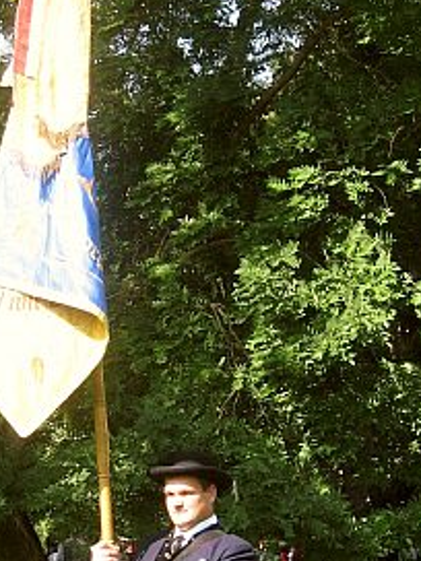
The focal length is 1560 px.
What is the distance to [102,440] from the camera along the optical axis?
6.67m

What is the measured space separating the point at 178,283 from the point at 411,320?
7.18 ft

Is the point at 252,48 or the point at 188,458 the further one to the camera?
the point at 252,48

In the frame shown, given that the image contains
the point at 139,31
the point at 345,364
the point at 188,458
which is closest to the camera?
the point at 188,458

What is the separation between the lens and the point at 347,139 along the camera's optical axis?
1406 cm

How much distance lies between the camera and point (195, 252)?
591 inches

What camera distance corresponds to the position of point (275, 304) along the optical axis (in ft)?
44.3

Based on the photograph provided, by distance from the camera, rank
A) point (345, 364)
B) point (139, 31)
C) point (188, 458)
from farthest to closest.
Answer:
1. point (139, 31)
2. point (345, 364)
3. point (188, 458)

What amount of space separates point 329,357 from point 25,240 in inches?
247

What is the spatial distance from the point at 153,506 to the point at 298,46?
4742 millimetres

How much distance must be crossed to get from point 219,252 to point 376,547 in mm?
3564

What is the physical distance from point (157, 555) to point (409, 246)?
803cm

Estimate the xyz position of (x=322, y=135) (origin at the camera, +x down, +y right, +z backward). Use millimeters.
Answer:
(-1290, 999, -14064)

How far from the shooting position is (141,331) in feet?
48.1

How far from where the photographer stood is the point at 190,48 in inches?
625

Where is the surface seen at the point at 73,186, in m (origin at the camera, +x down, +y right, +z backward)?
(-0.45, -0.66, -7.51)

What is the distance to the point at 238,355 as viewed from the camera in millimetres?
14216

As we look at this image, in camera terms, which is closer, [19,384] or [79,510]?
[19,384]

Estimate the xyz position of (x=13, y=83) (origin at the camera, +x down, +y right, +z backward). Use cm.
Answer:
(-96, -96, -765)

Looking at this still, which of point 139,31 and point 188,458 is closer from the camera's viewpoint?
point 188,458

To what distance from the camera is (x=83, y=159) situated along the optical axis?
760cm

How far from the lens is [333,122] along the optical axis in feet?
46.8

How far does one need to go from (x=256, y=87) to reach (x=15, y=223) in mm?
8220
